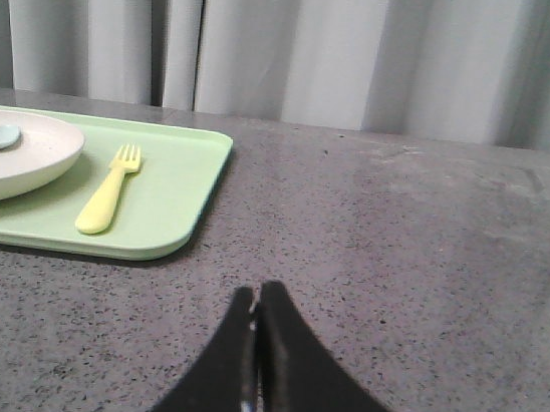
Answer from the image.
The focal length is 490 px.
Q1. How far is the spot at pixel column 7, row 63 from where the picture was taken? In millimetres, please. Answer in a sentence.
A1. The spot at pixel column 7, row 63 sits about 662mm away.

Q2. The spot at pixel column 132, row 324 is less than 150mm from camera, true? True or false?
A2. False.

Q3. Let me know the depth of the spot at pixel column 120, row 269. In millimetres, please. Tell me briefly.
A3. Roughly 295mm from the viewpoint.

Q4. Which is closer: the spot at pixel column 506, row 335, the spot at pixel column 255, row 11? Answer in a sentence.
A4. That's the spot at pixel column 506, row 335.

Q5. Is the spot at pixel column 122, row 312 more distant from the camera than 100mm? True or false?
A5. True.

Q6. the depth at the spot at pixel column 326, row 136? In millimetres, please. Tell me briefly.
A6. Roughly 607mm from the viewpoint.

